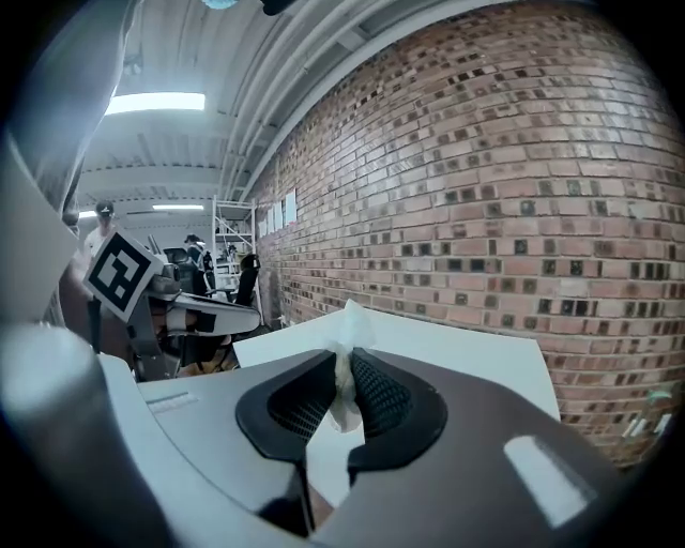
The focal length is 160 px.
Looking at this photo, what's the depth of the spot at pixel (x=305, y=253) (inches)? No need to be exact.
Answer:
Looks like 48in.
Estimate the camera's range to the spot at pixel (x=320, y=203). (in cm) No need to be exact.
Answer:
I'd estimate 104cm.
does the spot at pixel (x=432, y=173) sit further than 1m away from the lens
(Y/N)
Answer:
N
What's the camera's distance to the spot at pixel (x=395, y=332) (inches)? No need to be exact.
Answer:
Estimated at 21in.
